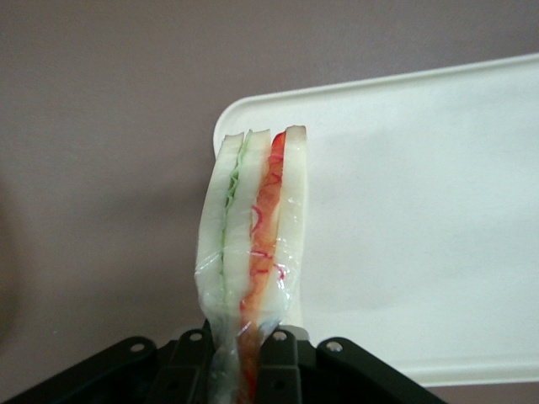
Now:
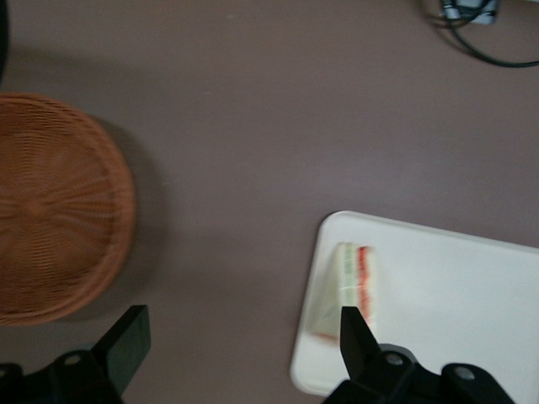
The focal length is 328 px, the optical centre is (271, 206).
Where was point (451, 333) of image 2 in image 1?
[498, 249]
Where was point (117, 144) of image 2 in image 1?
out of view
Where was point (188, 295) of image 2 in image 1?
[75, 305]
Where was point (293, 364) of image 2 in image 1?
hidden
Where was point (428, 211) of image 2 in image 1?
[397, 47]
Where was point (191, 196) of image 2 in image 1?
[12, 166]
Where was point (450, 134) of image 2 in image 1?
out of view
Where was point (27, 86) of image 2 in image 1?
out of view
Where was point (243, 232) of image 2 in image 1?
[107, 194]
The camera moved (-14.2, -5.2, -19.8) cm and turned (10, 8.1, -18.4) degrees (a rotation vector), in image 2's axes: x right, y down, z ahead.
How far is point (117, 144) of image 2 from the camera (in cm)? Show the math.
Same point in image 1: out of view, so can't triangulate
Depth by eye ≈ 45.8 cm
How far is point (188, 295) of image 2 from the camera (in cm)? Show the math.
Same point in image 1: (75, 305)
Lens distortion: small
Corrected for the turn = (75, 305) rotated by (-10, -8.1, 18.4) degrees = (-44, 297)
Disparity in x = -44 - 188 = -232 px
Pixels from centre = -44 - 271 = -315 px
Depth = (focal length × move right - pixels from centre × move ahead) / disparity = (328 × (-14.2) - (-315) × (-19.8)) / (-232) = (-4657.6 - 6237) / (-232) = -10894.6 / (-232) = 47.0 cm
